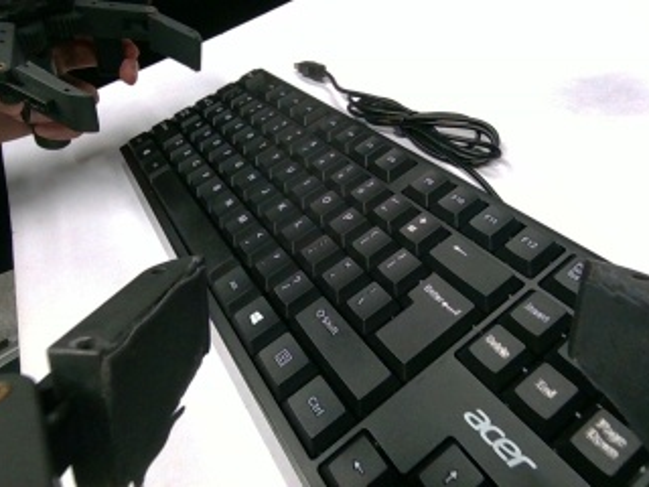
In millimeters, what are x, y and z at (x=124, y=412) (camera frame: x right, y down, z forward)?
(-28, 24, 64)

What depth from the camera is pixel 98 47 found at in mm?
324

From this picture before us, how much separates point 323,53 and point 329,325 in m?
0.306

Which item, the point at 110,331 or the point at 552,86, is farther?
the point at 552,86

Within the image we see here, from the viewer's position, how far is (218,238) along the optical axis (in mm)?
223

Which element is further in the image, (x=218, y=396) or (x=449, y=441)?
(x=218, y=396)

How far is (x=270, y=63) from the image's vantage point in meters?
0.411

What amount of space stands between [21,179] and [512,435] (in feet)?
1.348

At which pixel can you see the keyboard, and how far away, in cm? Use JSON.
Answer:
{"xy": [351, 252], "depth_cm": 19.2}

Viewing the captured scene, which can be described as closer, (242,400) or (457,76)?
(242,400)

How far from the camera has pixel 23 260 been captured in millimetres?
292

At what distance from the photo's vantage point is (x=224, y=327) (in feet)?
0.617

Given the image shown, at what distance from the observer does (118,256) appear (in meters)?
0.267

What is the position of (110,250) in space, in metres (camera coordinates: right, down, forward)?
(-0.130, 0.004, 0.274)

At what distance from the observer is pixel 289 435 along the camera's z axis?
14.6cm

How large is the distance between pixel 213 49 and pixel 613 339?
1.618ft

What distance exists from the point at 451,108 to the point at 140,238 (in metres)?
0.211

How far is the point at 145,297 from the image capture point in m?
0.075
